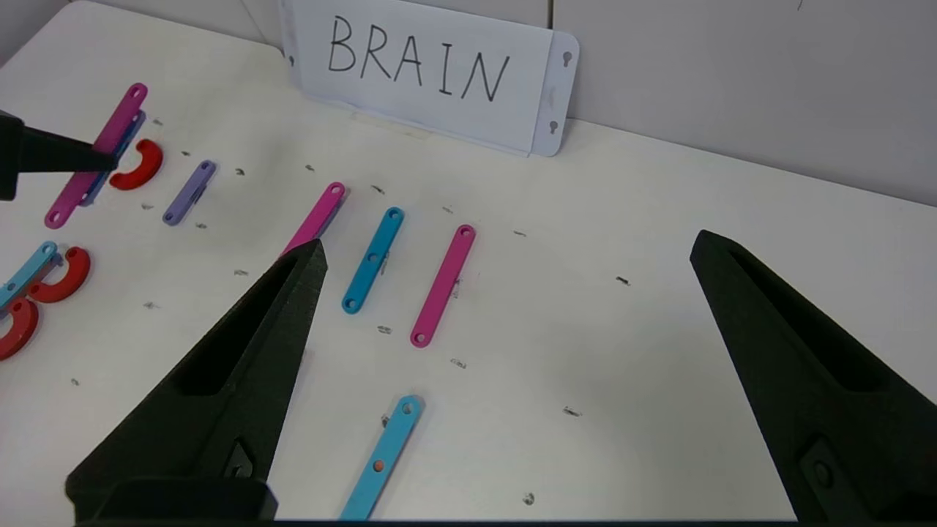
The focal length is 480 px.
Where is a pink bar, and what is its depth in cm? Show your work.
Pixel: (437, 298)
Opposite edges: (416, 346), (469, 226)
Span in pixels = √((469 − 416)² + (346 − 226)²) = 131 px
Actual span ≈ 12.9 cm
Distance = focal length × actual span / span in pixels = 480 × 12.9 / 131 = 47.3 cm
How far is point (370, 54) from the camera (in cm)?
51.6
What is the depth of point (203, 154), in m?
0.56
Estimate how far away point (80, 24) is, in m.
0.71
